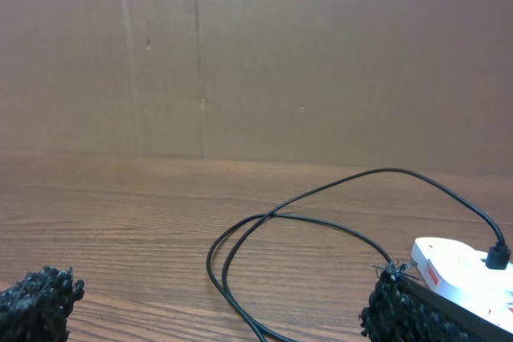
| remaining end effector advance to the white adapter | 12.1 centimeters |
| wrist-cam end effector alignment to the white adapter | right by 21.7 centimeters / down by 12.6 centimeters |
